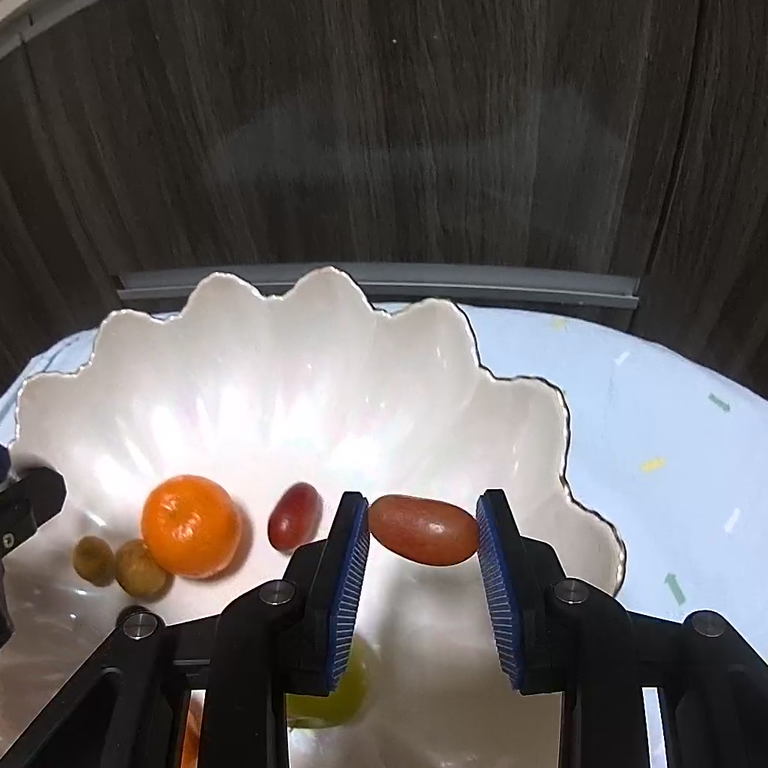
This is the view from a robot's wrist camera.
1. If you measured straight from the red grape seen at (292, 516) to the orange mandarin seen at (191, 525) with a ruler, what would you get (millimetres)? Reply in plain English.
Straight-line distance, the red grape to the orange mandarin: 44 mm.
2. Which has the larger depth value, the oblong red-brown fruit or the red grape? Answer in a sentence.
Comparing the oblong red-brown fruit with the red grape, the object at greater depth is the red grape.
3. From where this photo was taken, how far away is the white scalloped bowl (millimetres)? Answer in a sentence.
The estimated depth of the white scalloped bowl from the camera is 225 mm.
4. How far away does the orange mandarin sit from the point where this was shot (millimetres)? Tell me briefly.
The orange mandarin is at a depth of 166 mm.
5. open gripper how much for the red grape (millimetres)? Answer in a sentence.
A grasp on the red grape requires a jaw opening of about 21 mm.
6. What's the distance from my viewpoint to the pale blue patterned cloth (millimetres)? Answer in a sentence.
The camera is separated from the pale blue patterned cloth by 209 mm.
